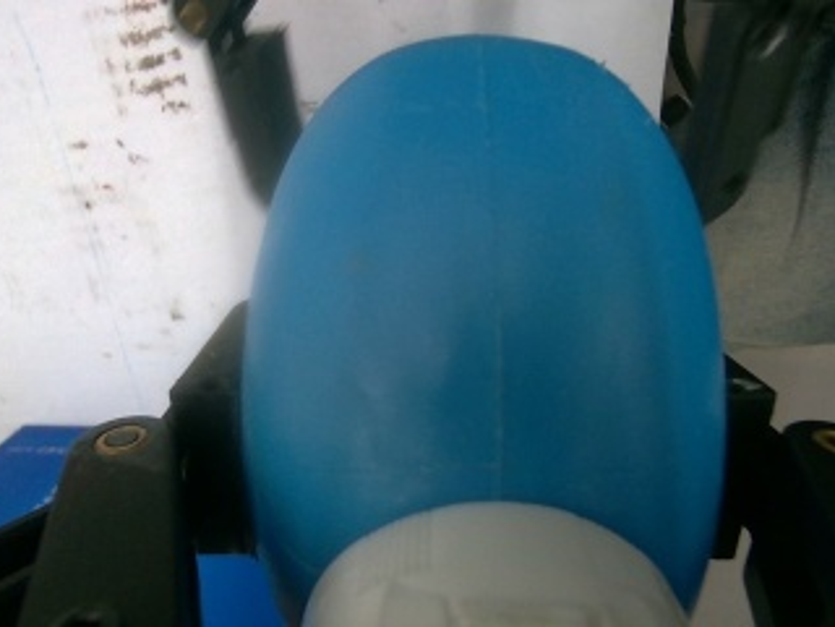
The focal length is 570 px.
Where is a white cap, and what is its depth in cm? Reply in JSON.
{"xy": [470, 565], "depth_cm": 5.5}
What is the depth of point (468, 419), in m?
0.07
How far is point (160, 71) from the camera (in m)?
0.27
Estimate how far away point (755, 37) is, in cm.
10.4
